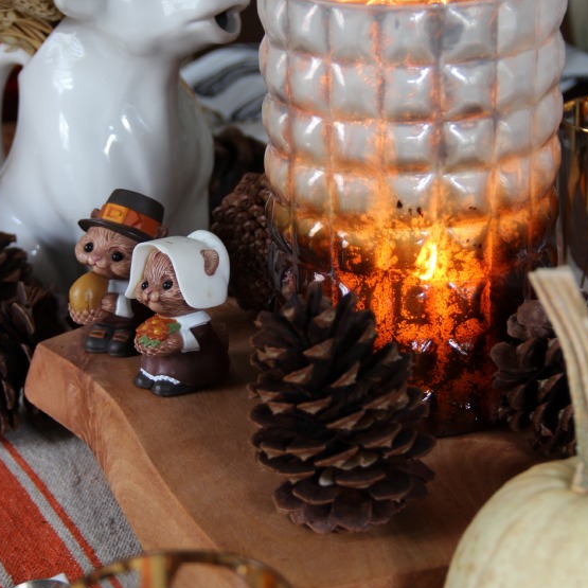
| the pine cone seen at (335, 414) grip opening | 5.9 cm |
| the pilgrim boy figurine seen at (112, 269) range from camera | 72.6 cm |
| est. length of the pilgrim boy figurine seen at (112, 269) | 6.6 cm |
| less depth (the pine cone seen at (335, 414) vs the white ceramic cow pitcher) | the pine cone |
